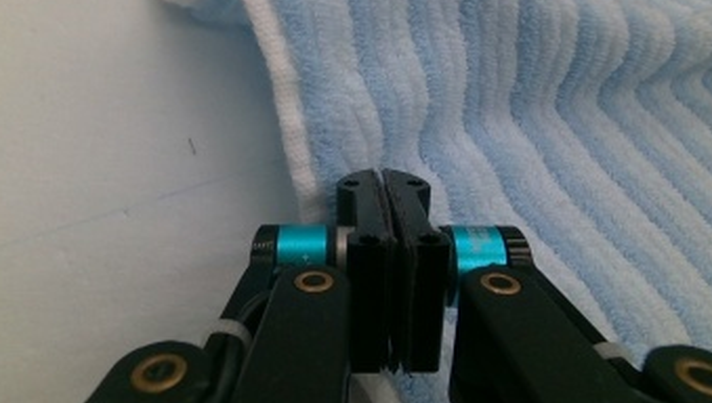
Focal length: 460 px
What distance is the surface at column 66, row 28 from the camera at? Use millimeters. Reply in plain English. The z-distance from the camera to the surface at column 66, row 28 is 126mm.
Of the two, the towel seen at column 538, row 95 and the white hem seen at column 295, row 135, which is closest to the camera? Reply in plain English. In this photo, of the towel seen at column 538, row 95 and the white hem seen at column 295, row 135, the one closer to the camera is the white hem.
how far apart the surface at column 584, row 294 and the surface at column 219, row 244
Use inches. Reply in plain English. A string stretched from the surface at column 584, row 294 to the surface at column 219, row 244 would measure 3.4in.
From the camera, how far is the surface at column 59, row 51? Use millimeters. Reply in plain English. The z-distance from the camera to the surface at column 59, row 51 is 121mm.
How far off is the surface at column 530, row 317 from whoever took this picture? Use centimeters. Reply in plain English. The distance between the lens and the surface at column 530, row 317 is 6.5cm.
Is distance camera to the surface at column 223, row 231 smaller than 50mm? No
